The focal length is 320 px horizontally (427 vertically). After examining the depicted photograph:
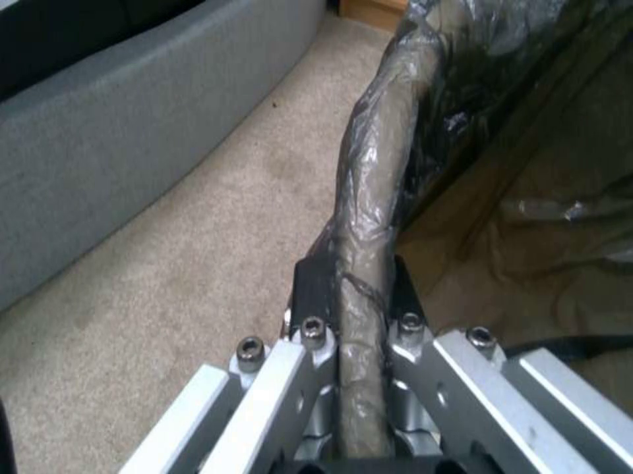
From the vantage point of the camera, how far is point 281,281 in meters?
0.50

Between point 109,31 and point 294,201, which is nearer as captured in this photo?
point 109,31

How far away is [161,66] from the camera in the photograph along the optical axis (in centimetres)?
45.6

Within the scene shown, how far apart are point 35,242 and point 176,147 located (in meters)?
0.22

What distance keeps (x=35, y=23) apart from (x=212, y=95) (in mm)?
260

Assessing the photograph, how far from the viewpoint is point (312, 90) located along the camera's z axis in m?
0.79

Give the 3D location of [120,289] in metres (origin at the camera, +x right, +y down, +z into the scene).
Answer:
(-0.288, 0.056, 0.469)

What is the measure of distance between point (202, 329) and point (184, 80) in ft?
0.95

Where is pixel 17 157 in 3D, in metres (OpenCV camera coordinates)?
(-0.331, -0.067, 0.351)

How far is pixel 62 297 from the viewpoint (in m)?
0.45

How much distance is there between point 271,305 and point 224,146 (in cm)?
29.9

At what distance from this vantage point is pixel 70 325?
1.412ft

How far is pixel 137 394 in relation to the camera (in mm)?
398

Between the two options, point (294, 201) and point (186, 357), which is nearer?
point (186, 357)

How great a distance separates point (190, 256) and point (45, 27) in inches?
10.67

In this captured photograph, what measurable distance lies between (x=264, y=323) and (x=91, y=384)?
21.9 centimetres

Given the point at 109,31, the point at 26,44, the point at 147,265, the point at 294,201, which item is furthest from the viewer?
the point at 294,201

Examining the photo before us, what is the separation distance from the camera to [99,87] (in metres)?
0.39

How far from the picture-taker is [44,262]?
16.97 inches

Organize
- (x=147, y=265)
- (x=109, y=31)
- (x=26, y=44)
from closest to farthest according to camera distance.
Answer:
(x=26, y=44)
(x=109, y=31)
(x=147, y=265)

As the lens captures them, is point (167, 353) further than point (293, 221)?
No

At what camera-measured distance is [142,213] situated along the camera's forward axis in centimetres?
54.5

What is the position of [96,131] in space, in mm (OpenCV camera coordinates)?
(-285, -104, 411)
